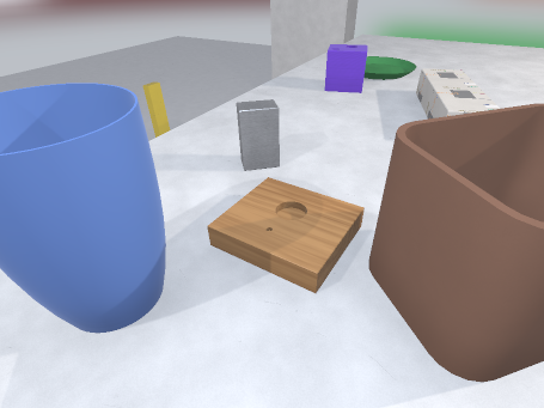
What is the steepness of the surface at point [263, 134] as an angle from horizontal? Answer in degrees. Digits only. 90
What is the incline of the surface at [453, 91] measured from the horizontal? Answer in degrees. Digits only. 0
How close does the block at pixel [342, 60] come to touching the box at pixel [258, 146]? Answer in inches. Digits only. 10.6
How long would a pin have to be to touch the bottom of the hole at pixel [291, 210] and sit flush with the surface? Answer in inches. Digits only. 0.3
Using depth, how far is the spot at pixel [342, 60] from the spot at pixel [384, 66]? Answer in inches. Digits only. 8.2
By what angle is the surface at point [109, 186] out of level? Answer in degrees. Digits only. 89
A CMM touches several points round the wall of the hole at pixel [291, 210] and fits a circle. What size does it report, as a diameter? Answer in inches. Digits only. 1.1
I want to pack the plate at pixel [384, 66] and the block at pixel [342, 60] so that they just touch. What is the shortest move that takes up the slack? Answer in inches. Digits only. 0.9
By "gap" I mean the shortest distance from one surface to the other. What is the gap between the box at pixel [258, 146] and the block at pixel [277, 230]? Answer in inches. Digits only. 2.1
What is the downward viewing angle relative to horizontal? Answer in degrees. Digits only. 35
